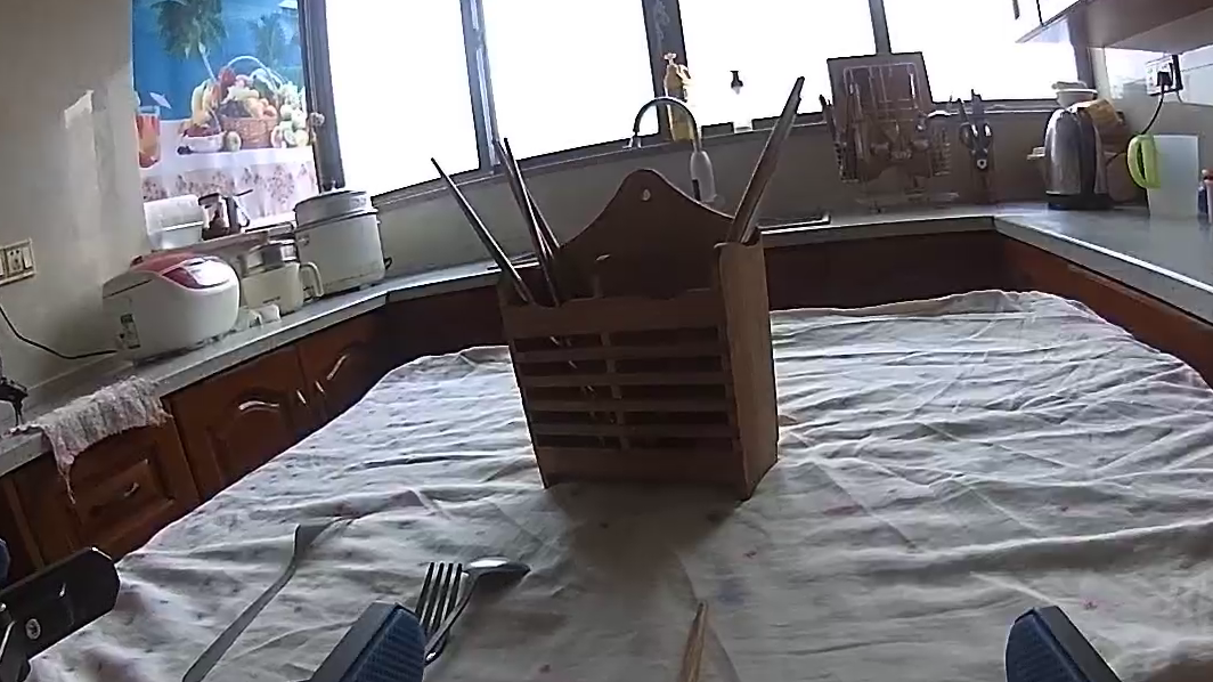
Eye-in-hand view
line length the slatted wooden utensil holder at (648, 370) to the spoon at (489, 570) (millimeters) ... 140
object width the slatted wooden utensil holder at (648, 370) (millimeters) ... 157
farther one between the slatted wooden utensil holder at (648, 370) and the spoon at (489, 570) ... slatted wooden utensil holder
